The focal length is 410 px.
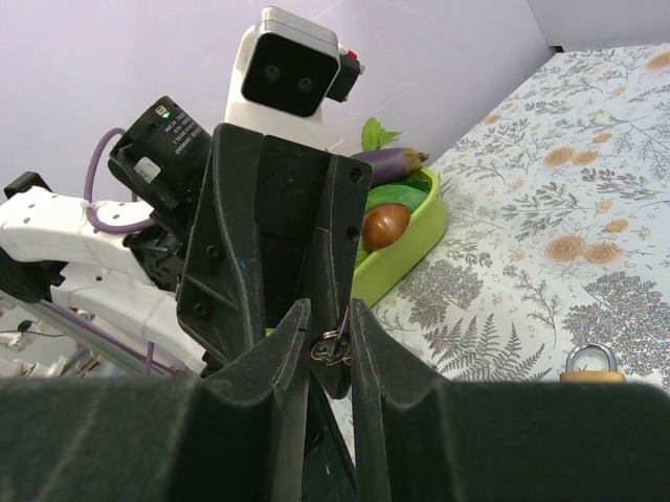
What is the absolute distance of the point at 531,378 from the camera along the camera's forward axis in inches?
15.17

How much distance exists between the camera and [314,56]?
19.8 cm

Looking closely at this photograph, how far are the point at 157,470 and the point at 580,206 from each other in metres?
0.557

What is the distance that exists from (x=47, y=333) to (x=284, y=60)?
54.03 inches

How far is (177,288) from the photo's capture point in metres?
0.347

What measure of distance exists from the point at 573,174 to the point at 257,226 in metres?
0.504

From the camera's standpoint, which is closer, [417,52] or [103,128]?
[103,128]

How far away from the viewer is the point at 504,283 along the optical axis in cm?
48.4

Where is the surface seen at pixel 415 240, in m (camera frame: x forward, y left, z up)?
(0.574, -0.111, 0.022)

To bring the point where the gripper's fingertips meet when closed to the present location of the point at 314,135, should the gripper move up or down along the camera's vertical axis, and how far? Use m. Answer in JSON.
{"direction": "up", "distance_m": 0.086}

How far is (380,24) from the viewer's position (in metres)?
0.725

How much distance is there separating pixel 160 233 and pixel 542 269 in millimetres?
400

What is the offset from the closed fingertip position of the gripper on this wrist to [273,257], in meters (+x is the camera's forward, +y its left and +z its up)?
(0.058, 0.030, 0.018)

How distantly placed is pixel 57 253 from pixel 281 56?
33.1 centimetres

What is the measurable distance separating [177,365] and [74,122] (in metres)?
0.468

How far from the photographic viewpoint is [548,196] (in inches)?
21.15

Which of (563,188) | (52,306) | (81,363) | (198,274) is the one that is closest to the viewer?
(198,274)

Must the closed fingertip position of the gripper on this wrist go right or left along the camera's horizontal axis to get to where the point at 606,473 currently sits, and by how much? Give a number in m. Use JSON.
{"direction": "right", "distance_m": 0.021}

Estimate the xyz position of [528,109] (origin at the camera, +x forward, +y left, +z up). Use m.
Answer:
(0.711, -0.336, 0.255)

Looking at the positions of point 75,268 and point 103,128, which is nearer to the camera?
point 75,268

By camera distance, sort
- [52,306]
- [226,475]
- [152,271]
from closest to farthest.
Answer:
[226,475] → [152,271] → [52,306]

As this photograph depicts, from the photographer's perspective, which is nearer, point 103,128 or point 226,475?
point 226,475

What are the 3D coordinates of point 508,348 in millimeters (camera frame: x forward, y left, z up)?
(423, -178, -96)

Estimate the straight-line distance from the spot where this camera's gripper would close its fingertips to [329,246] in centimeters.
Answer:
5.0

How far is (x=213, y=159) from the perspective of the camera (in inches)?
7.36

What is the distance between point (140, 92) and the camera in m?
0.638

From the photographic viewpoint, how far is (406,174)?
61.9 centimetres
